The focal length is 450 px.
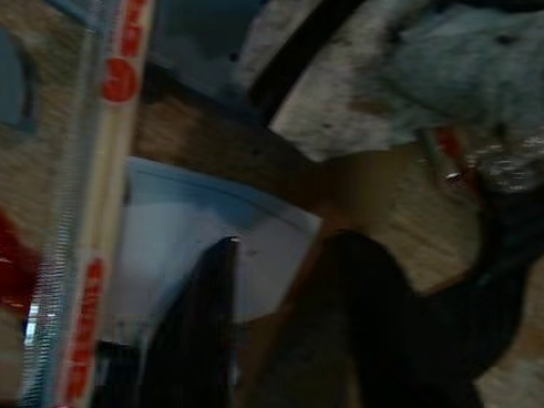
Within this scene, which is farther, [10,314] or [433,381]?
[10,314]

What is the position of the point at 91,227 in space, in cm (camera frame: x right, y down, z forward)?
(-3.0, 0.4, 7.4)

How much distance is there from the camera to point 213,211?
0.106 metres

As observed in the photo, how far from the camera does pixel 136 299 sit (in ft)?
0.299

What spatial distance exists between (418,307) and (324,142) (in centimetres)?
3.4

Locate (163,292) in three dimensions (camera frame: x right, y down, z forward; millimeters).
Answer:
(-23, 18, 94)

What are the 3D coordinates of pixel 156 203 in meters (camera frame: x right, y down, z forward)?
(-0.027, 0.000, 0.106)

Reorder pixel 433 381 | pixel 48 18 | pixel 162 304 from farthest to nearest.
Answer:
pixel 48 18 → pixel 162 304 → pixel 433 381

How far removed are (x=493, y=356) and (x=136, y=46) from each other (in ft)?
0.318

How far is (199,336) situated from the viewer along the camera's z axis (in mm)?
78

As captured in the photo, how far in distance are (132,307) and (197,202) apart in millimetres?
28

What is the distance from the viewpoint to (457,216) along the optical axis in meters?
0.112

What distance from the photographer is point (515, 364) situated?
10.2 cm

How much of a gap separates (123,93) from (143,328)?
0.153 ft

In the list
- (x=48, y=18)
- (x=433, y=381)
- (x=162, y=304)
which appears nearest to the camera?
(x=433, y=381)

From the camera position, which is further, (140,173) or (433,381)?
(140,173)

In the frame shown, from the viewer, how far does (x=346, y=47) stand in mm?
75

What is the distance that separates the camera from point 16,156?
0.407 ft

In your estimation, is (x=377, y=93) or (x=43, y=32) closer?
(x=377, y=93)

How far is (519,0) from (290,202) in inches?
2.35

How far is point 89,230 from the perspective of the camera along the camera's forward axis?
0.244 ft

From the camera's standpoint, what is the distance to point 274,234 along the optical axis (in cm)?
11.1

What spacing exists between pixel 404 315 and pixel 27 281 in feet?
0.332
